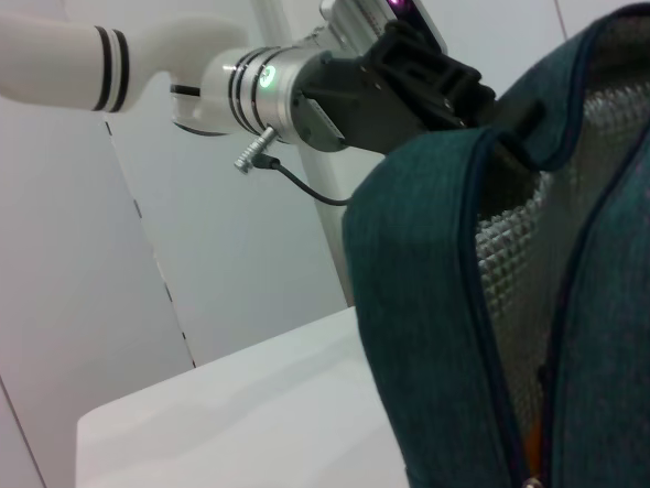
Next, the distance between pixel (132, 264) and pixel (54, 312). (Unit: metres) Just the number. 0.19
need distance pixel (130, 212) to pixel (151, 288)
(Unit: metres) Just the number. 0.17
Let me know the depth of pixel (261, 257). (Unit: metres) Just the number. 1.51
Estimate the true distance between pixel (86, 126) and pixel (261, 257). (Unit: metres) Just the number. 0.46
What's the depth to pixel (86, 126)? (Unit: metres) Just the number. 1.42
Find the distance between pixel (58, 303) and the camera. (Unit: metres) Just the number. 1.43
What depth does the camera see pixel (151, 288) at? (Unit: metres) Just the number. 1.48
